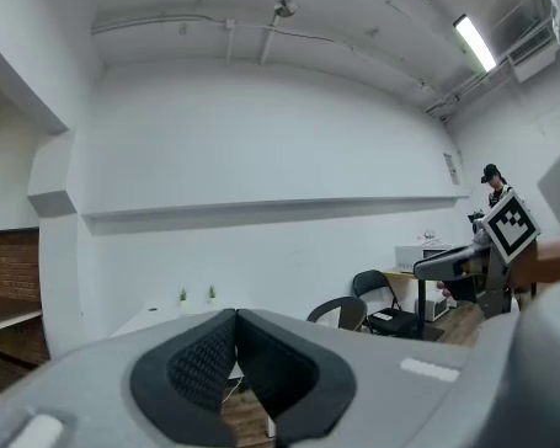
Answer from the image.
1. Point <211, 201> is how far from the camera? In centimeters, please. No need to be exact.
Approximately 126 cm
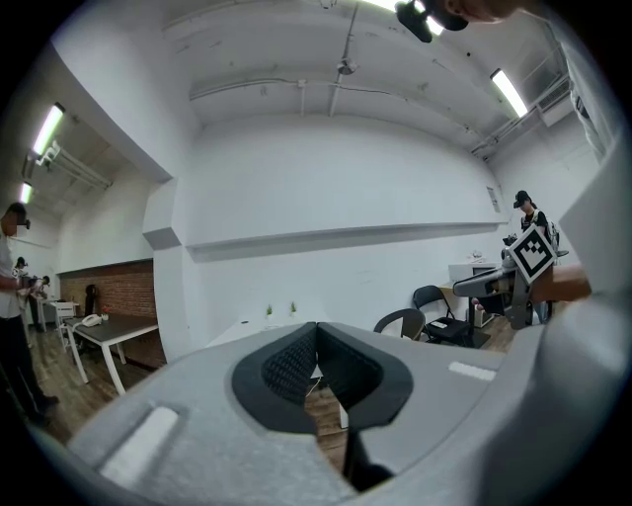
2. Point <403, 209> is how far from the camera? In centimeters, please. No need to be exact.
Approximately 145 cm
